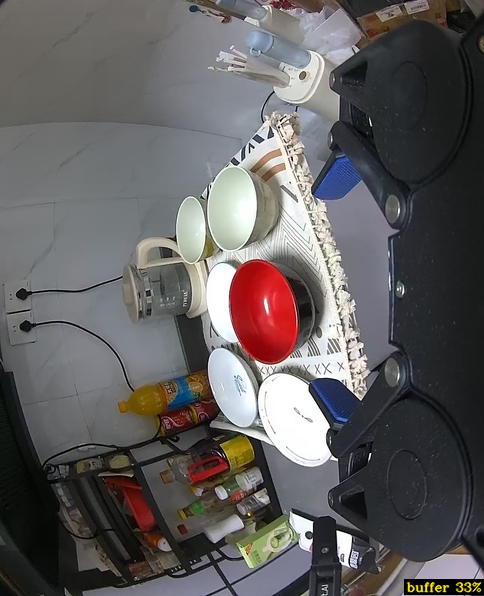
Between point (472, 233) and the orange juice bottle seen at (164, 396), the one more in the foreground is point (472, 233).
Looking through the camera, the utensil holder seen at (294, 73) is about 667 millimeters away.
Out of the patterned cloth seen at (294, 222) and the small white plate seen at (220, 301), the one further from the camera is the small white plate.
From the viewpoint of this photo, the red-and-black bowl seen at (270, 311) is 503 millimeters away.
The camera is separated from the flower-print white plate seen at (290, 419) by 516 millimeters.
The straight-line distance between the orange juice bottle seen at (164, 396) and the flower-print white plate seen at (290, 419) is 334 millimeters.
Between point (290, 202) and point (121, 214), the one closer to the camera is point (290, 202).
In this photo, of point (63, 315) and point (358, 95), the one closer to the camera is point (358, 95).
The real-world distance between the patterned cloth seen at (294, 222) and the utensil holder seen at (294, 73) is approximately 605 millimeters.
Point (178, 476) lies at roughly 531 millimeters from the camera.
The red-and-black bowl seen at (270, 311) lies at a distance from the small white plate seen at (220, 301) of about 185 millimeters.
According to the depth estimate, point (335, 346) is 421 millimeters from the camera.
